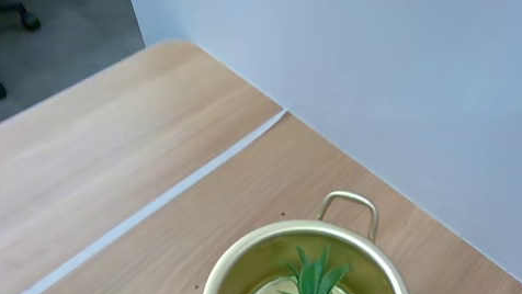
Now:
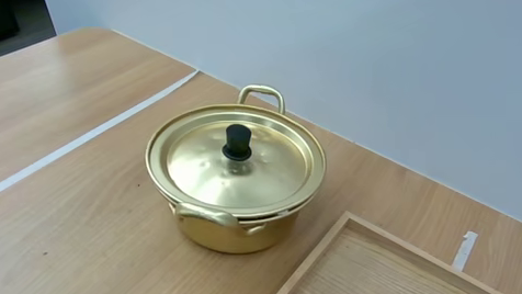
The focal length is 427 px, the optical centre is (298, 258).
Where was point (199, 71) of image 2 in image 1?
[286, 112]
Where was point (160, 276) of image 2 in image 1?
out of view
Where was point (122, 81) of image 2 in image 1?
[197, 124]
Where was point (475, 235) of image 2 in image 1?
out of view
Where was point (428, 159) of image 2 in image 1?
out of view
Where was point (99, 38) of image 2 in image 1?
[179, 58]
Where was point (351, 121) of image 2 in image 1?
[462, 216]
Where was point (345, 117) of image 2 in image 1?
[455, 210]
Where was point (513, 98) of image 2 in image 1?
out of view
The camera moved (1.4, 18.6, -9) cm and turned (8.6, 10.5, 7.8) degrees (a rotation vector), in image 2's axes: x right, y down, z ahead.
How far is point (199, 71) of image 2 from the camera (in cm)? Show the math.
Match in image 1: (286, 112)
Lens distortion: small
With the camera's turn undone = (286, 112) rotated by (-8.6, -10.5, -7.8) degrees = (193, 186)
Parallax in y = 186 - 71 = 115 px
Pixels from centre = 186 - 258 = -72 px
Depth = (focal length * move down - pixels from centre * move ahead) / parallax = (427 * 18.6 - (-72) * (-9)) / 115 = (7942.2 - 648) / 115 = 7294.2 / 115 = 63.4 cm
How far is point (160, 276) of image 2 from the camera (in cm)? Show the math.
Match in image 1: out of view, so can't triangulate
Estimated depth: about 39.7 cm
